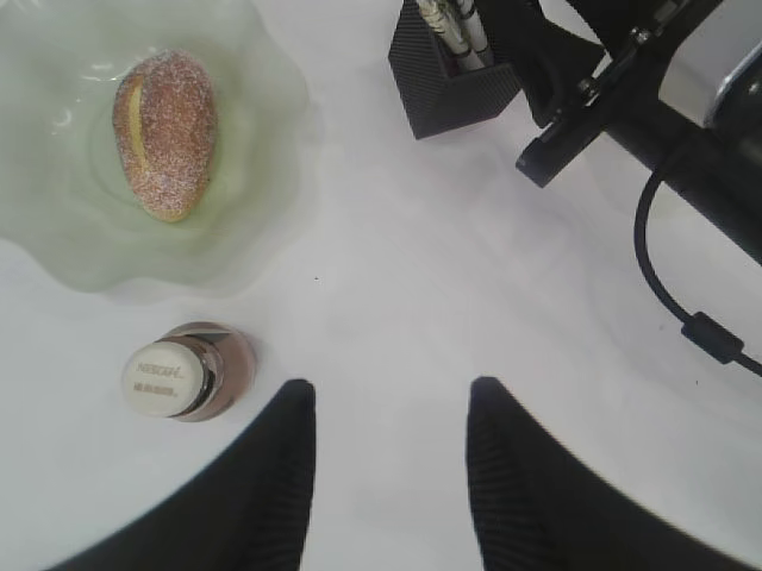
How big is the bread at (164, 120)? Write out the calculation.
True size: about 10.7 cm
Endpoints: (155, 56), (178, 219)
Apparent size = sqrt((178 - 155)^2 + (219 - 56)^2) = 165 px
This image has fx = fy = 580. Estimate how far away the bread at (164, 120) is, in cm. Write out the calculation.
Depth = focal length * true size / apparent size = 580 * 10.7 / 165 = 37.6 cm
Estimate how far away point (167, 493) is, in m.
0.40
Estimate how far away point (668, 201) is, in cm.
47.8
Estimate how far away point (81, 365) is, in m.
0.40
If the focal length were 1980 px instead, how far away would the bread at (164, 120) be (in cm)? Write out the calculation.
Depth = focal length * true size / apparent size = 1980 * 10.7 / 165 = 128.4 cm
